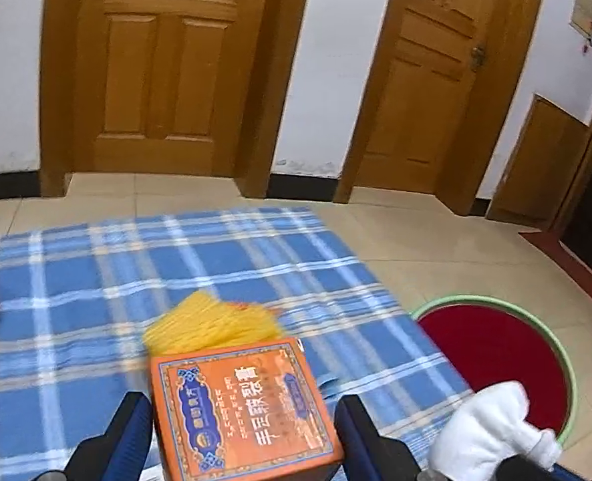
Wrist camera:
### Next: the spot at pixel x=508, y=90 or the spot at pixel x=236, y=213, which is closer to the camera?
The spot at pixel x=236, y=213.

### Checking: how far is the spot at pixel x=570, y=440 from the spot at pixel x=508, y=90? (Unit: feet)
Approx. 5.9 ft.

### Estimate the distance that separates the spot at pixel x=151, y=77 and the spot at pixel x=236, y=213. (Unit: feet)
Approx. 4.7 ft.

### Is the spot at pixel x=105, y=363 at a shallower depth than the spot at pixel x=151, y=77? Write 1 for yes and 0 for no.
1

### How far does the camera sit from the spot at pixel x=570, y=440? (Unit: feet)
Approx. 3.4 ft.

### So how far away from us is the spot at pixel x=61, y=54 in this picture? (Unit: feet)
Approx. 4.2 ft.

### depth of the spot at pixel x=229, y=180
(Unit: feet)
Approx. 6.4 ft.

